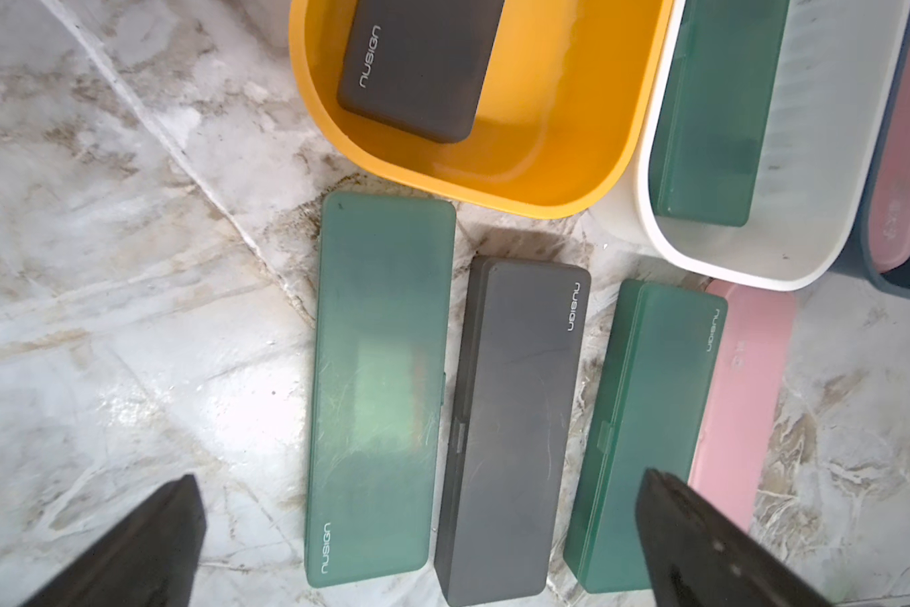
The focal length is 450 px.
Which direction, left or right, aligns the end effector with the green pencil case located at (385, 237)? left
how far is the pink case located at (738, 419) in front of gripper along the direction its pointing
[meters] approximately 0.173 m
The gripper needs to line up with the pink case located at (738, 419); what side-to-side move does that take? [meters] right 0.228 m
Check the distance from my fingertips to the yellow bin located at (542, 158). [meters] approximately 0.199 m
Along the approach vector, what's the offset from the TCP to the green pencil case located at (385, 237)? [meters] approximately 0.141 m
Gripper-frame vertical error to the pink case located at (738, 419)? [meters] down 0.164 m
